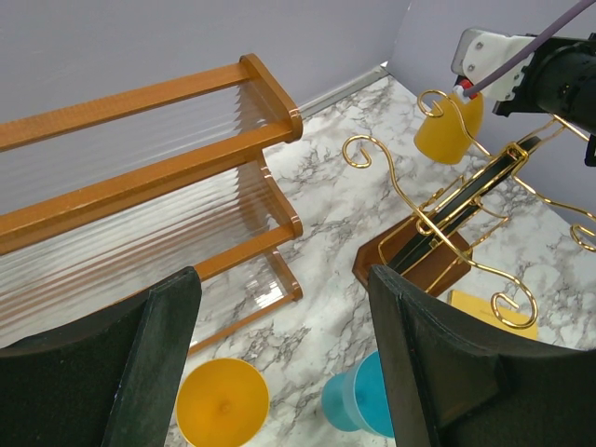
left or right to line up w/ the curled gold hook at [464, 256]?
Right
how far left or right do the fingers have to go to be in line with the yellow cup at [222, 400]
Left: 8.1 cm
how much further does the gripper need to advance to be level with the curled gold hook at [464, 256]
12.2 cm
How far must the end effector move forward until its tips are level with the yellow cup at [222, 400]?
3.1 cm
